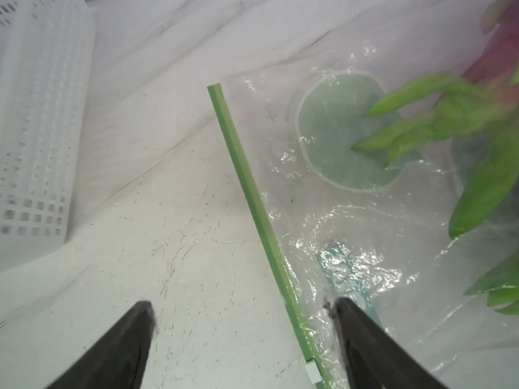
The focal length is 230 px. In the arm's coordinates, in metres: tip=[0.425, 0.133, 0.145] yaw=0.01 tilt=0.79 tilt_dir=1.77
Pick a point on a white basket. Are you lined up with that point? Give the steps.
White basket: pixel (15, 44)
Going straight down, the gripper lands at: (266, 285)
Offset right in the image ≈ -0.171 m
Offset up in the image ≈ 0.160 m
Image right, in the arm's axes = (cos(yaw), sin(yaw)) = (cos(0.01), sin(0.01)) = (1.000, 0.010)
Image up, in the arm's axes = (-sin(yaw), cos(yaw)) = (-0.010, 1.000)
Move = offset right · image right + offset up · image up = -0.171 · (1.000, 0.010) + 0.160 · (-0.010, 1.000) = (-0.173, 0.158) m
Target = tip + move = (0.425, 0.133) + (-0.173, 0.158) = (0.252, 0.291) m
Length of the move = √((-0.173)² + 0.158²) = 0.234 m
Lined up (within 0.02 m)? 0.234 ≥ 0.02, so no
